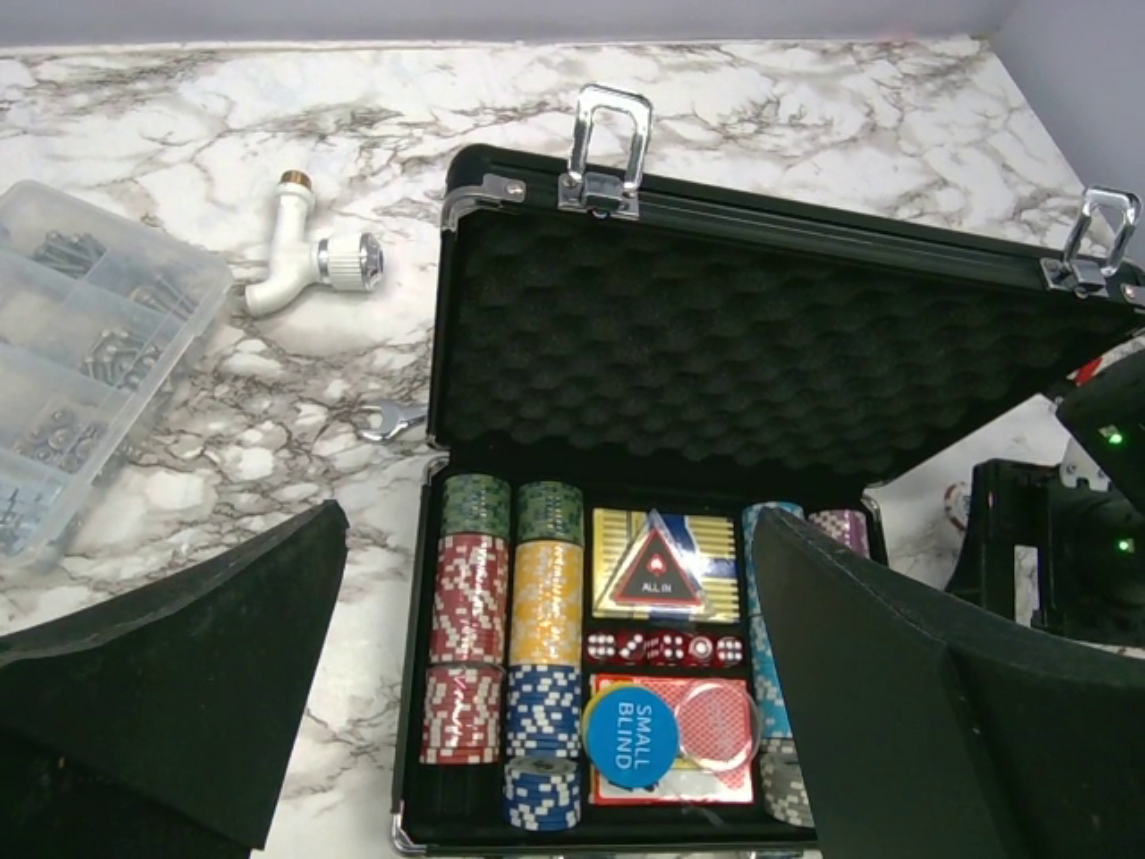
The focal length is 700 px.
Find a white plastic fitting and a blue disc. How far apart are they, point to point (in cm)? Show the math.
White plastic fitting: at (347, 263), depth ≈ 45.2 cm
Blue disc: at (634, 734), depth ≈ 36.9 cm
Gap in the image plane ≈ 32.3 cm
Depth gap = 45.2 − 36.9 = 8.3 cm
Straight-line distance = √(gap in the image plane² + depth gap²) = √(32.3² + 8.3²) = 33.3 cm
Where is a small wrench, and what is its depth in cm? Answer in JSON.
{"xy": [396, 416], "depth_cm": 45.0}
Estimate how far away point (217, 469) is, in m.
0.415
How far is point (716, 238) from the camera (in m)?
0.251
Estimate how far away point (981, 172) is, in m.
0.684
